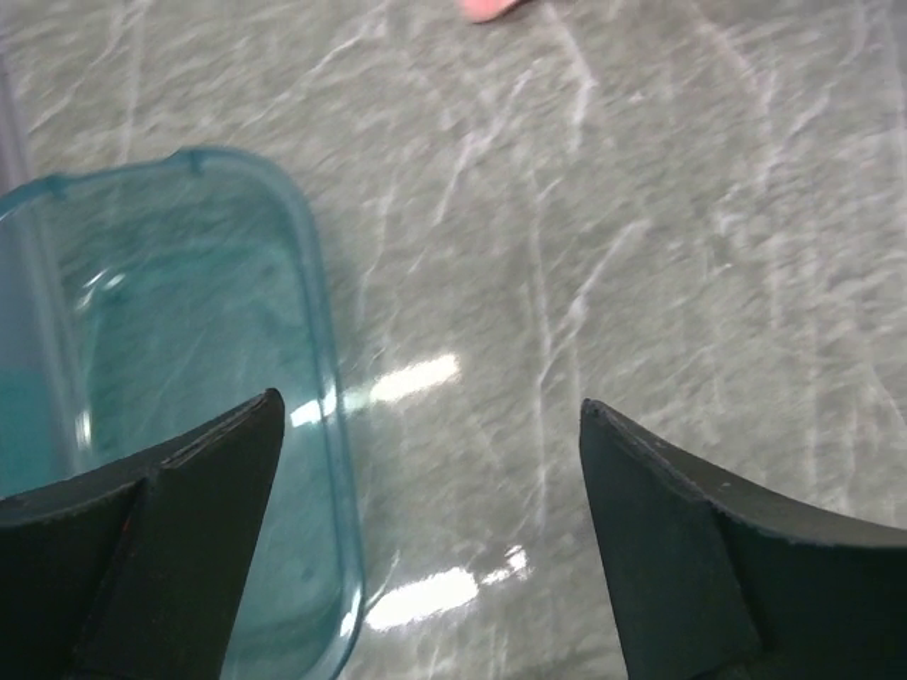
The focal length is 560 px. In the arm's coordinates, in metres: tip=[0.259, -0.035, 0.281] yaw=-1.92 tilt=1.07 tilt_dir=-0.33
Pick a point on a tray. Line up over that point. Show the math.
Tray: at (323, 354)
Going straight down, the gripper lands at: (454, 435)
Gap right in the picture ≈ -0.103 m
Gap up in the picture ≈ 0.061 m
Picture right, in the arm's axes = (cos(yaw), sin(yaw)) = (cos(-1.92), sin(-1.92)) = (-0.342, -0.940)
Picture up, in the arm's axes = (-sin(yaw), cos(yaw)) = (0.940, -0.342)
Move = gap right * picture right + gap up * picture up = -0.103 * (-0.342, -0.940) + 0.061 * (0.940, -0.342) = (0.093, 0.076) m
Goal = tip + move = (0.259, -0.035) + (0.093, 0.076) = (0.352, 0.041) m
Length of the move = sqrt(0.093^2 + 0.076^2) = 0.120 m
Lined up before the move (within 0.02 m)? 0.120 >= 0.02, so no
